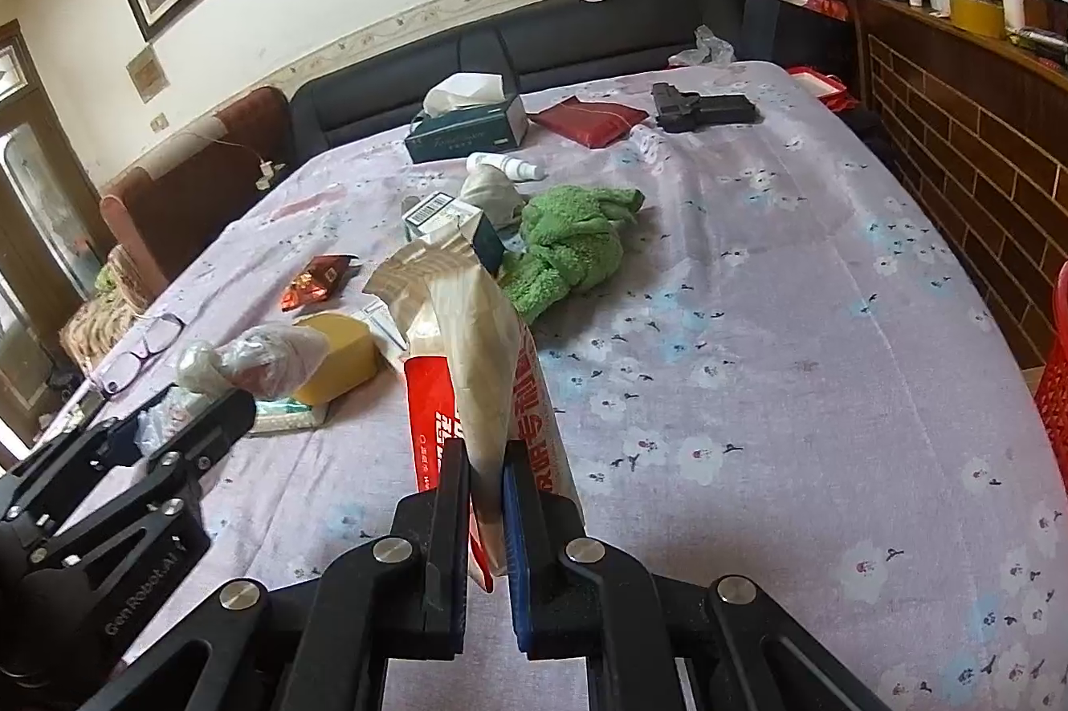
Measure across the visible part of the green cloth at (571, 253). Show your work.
Actual span ≈ 6.4 cm
Opposite edges: (521, 235), (616, 269)
Span in pixels = √((616 - 521)² + (269 - 235)²) = 101 px
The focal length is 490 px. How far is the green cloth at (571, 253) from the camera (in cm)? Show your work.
Depth = focal length × actual span / span in pixels = 490 × 6.4 / 101 = 31.0 cm
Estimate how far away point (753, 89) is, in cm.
50.5
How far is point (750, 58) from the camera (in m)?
1.079
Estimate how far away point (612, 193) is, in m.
0.331
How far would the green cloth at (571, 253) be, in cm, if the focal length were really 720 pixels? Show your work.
Depth = focal length × actual span / span in pixels = 720 × 6.4 / 101 = 45.6 cm
